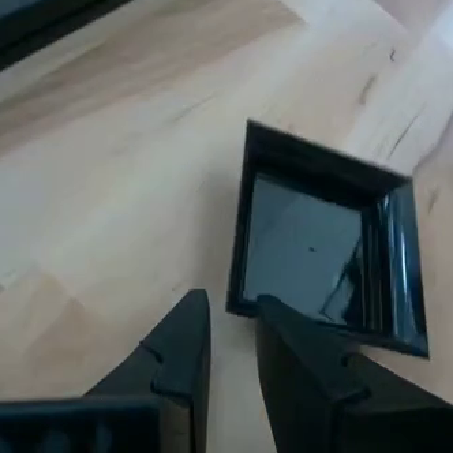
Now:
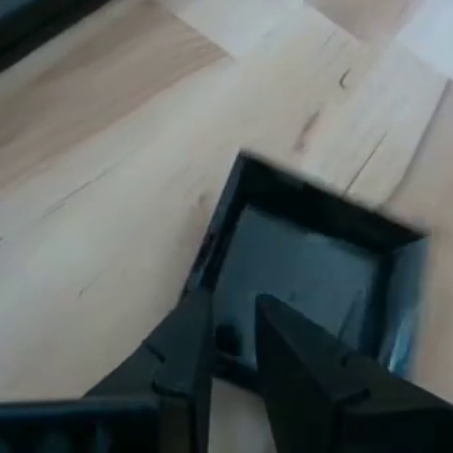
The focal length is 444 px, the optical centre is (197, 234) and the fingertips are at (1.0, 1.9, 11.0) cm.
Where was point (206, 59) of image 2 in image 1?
[285, 21]
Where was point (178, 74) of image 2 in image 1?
[264, 29]
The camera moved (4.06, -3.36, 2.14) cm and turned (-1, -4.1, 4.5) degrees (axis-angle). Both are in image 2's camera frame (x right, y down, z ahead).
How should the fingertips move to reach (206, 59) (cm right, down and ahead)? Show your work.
Match in image 1: (285, 21)
Lens distortion: small
Corrected for the turn = (285, 21) rotated by (1, 4.1, -4.5) degrees = (302, 0)
Parallax in x = 302 - 206 = 96 px
Pixels from centre = 302 - 197 = 105 px
Depth = (focal length · move right - pixels from centre · move ahead) / parallax = (444 · 4.06 - 105 · 2.14) / 96 = (1802.64 - 224.7) / 96 = 1577.94 / 96 = 16.4 cm
Right of the camera = (x - centre x) · depth / focal length = (206 - 197) · 16.4 / 444 = 0.3 cm
Down from the camera = (y - centre y) · depth / focal length = (59 - 234) · 16.4 / 444 = -6.5 cm
From the fingertips = (right, down, depth) - fingertips = (0.3, -6.5, 16.4) - (1.0, 1.9, 11.0) = (-0.7, -8.4, 5.4) cm
Is that point where the fingertips would close? no
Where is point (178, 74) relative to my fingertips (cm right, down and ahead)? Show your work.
Match in image 1: (264, 29)
Lens distortion: small
Corrected for the turn = (264, 29) rotated by (1, 4.1, -4.5) degrees = (281, 11)
Parallax in x = 281 - 178 = 103 px
Pixels from centre = 281 - 197 = 84 px
Depth = (focal length · move right - pixels from centre · move ahead) / parallax = (444 · 4.06 - 84 · 2.14) / 103 = (1802.64 - 179.76) / 103 = 1622.88 / 103 = 15.8 cm
Right of the camera = (x - centre x) · depth / focal length = (178 - 197) · 15.8 / 444 = -0.7 cm
Down from the camera = (y - centre y) · depth / focal length = (74 - 234) · 15.8 / 444 = -5.7 cm
From the fingertips = (right, down, depth) - fingertips = (-0.7, -5.7, 15.8) - (1.0, 1.9, 11.0) = (-1.7, -7.6, 4.8) cm
Is that point where the fingertips would close? no
